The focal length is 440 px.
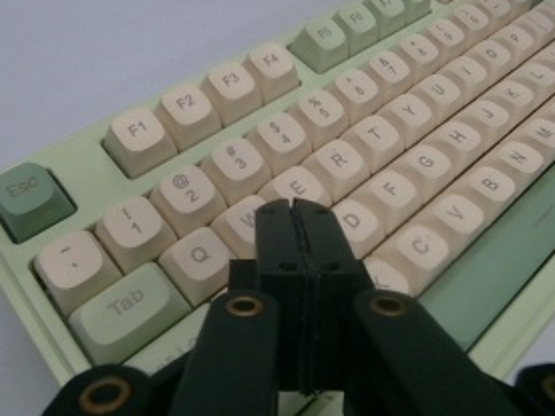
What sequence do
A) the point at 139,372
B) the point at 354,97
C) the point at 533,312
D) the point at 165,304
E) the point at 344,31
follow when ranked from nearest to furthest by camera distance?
the point at 139,372 < the point at 165,304 < the point at 533,312 < the point at 354,97 < the point at 344,31

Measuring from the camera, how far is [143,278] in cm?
11.4

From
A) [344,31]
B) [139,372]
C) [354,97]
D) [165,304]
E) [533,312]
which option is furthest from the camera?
[344,31]

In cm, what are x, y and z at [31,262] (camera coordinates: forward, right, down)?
(11.8, -7.0, 1.5)

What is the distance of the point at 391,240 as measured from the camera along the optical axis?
0.135 m

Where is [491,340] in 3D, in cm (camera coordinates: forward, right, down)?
(12.4, 5.9, 3.7)

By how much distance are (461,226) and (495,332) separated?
0.105 ft

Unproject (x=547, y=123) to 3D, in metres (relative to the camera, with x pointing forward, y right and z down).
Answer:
(0.170, 0.101, -0.032)

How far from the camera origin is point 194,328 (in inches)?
4.38

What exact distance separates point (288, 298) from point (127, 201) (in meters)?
0.067

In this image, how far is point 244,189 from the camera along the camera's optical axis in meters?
0.136

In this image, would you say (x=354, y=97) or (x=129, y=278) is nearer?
(x=129, y=278)

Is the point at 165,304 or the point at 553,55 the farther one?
the point at 553,55

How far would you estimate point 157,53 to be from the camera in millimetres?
218

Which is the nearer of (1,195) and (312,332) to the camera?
(312,332)

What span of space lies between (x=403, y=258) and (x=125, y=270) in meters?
0.079

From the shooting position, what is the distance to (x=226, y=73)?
0.154 metres

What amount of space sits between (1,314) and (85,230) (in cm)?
5.0

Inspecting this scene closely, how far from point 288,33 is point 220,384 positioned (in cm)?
16.1

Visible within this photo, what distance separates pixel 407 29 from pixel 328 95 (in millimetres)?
68

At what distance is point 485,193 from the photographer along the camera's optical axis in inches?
5.75

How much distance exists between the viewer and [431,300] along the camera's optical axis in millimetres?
125

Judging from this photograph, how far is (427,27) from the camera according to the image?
0.190m
